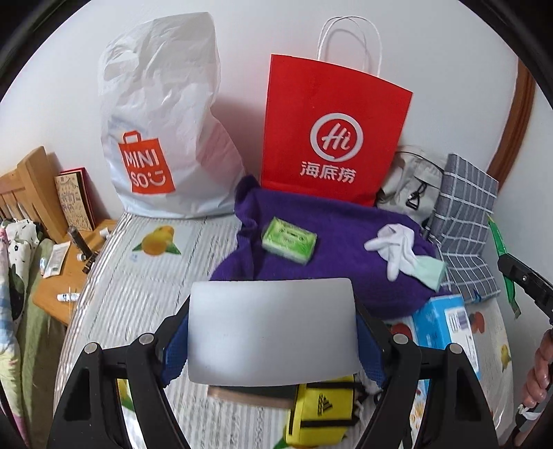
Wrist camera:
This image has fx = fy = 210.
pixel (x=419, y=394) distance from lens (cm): 18.8
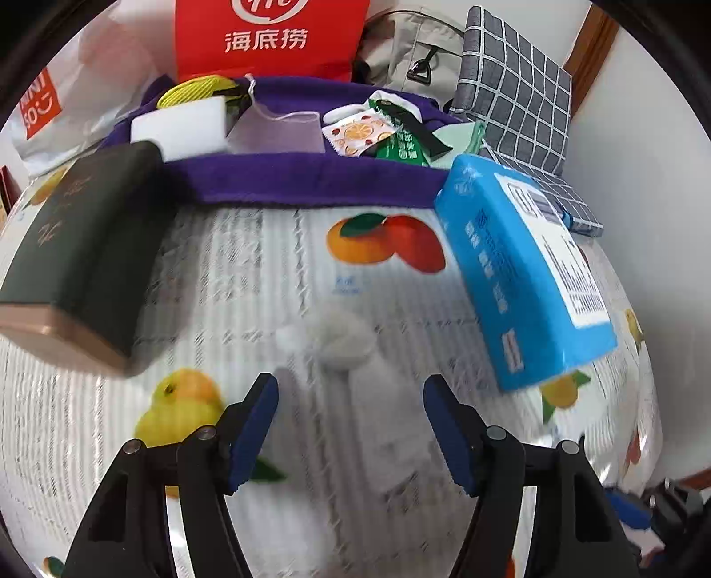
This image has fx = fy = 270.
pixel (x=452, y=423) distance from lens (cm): 8.2
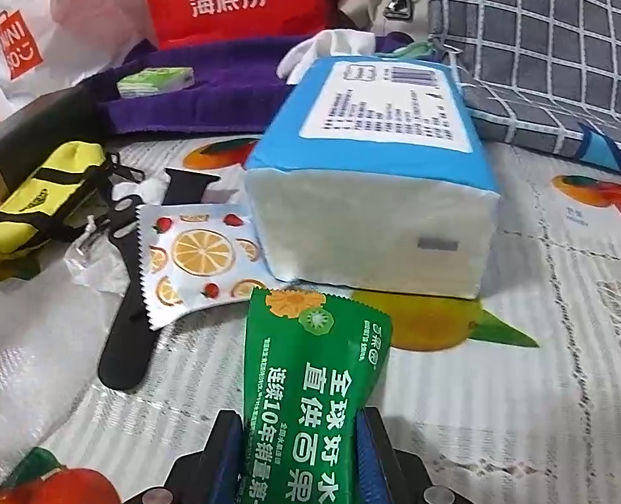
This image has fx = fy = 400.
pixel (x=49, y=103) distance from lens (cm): 26.4
